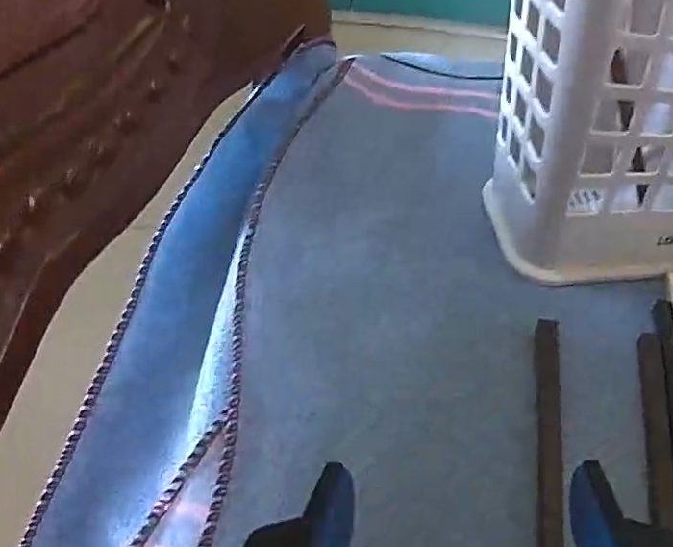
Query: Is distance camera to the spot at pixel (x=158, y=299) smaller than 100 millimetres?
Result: nope
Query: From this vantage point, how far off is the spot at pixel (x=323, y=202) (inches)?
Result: Looks like 9 inches.
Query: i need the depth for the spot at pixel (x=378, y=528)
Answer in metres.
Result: Somewhere near 0.14 metres.
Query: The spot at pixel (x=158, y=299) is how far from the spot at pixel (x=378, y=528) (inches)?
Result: Straight line: 4 inches.
